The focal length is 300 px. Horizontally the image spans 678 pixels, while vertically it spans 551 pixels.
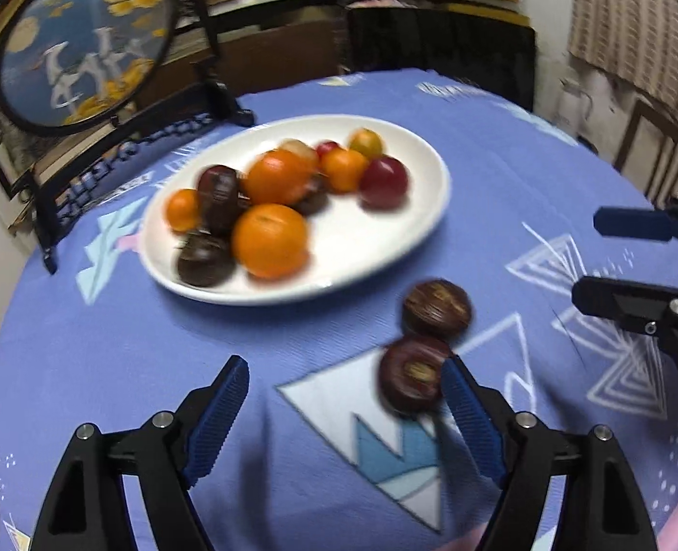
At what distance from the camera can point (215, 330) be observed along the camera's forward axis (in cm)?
17.5

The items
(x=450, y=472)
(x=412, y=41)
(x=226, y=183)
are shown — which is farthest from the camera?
(x=412, y=41)

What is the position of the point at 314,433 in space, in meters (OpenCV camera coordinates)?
(-0.012, 0.077, 0.131)

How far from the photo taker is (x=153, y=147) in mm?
373

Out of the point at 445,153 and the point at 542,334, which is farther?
the point at 445,153

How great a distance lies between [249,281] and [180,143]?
379 millimetres

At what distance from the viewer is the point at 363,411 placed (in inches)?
5.35

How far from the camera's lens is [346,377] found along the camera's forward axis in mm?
149

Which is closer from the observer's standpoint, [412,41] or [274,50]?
[274,50]

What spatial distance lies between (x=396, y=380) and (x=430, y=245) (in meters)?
0.110

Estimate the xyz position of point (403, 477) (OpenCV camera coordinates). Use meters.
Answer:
(0.029, 0.093, 0.111)

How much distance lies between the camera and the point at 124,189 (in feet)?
1.147

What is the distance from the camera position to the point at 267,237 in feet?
0.530

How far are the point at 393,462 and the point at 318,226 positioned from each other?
164mm

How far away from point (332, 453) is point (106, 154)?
0.475 meters

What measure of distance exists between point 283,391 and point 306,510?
0.065 m

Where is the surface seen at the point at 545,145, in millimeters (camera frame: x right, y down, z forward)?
(259, -166, 281)

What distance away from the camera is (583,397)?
0.375ft

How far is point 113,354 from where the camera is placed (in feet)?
0.556

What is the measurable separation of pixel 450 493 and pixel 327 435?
67 mm

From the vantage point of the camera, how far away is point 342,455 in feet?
0.401

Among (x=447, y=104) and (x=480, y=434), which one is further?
(x=447, y=104)

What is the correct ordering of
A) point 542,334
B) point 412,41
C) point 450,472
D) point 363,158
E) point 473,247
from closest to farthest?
1. point 450,472
2. point 542,334
3. point 473,247
4. point 363,158
5. point 412,41
